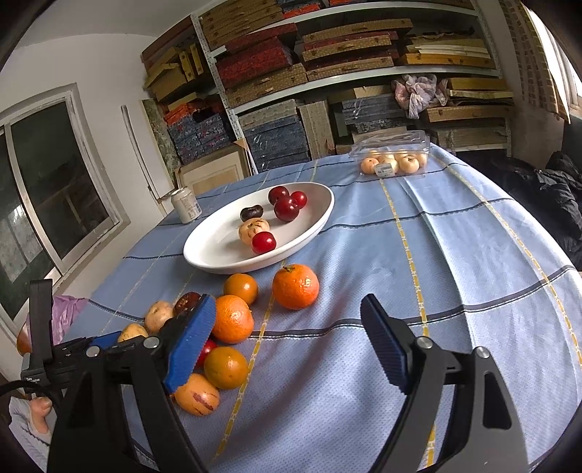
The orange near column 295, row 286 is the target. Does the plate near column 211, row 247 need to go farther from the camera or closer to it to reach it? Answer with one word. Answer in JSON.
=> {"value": "closer"}
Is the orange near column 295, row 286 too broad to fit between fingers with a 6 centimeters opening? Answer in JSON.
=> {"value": false}
